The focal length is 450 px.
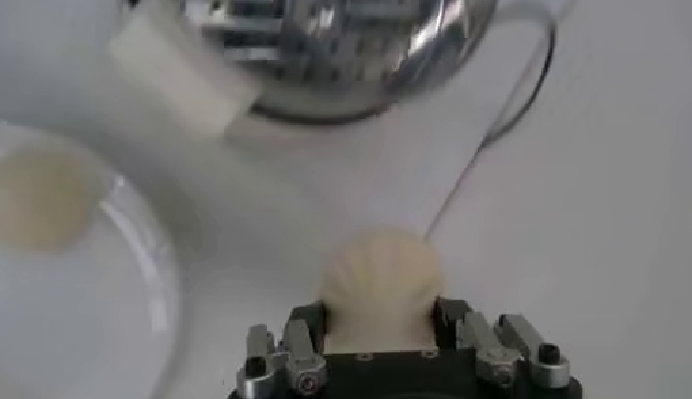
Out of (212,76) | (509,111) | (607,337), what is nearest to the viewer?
(212,76)

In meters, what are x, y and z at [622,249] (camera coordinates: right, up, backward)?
(0.493, -0.088, -0.777)

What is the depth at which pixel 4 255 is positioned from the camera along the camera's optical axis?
0.393 metres

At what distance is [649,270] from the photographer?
32.09 inches

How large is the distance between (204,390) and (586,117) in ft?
2.309

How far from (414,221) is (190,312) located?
0.976ft

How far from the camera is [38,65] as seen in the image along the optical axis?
1.344 feet

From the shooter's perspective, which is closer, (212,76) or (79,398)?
(212,76)

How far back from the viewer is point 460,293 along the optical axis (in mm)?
624

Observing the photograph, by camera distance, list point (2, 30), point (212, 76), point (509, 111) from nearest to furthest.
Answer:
1. point (212, 76)
2. point (2, 30)
3. point (509, 111)

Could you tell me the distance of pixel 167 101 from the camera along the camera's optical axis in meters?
0.284

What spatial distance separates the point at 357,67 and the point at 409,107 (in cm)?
21.8

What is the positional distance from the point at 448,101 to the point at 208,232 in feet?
1.179

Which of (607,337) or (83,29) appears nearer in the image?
(83,29)

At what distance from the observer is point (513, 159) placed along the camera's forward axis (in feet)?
2.173

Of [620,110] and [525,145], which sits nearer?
[525,145]

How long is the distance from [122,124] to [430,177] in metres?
0.373

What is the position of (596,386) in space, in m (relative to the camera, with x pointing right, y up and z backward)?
(0.438, -0.325, -0.755)

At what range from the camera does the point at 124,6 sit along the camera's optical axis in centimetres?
44.0

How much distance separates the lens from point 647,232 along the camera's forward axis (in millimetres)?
810

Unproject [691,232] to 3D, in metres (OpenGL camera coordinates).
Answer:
(0.699, -0.067, -0.874)

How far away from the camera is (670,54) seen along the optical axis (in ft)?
2.739

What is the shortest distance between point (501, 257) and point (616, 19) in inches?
18.83
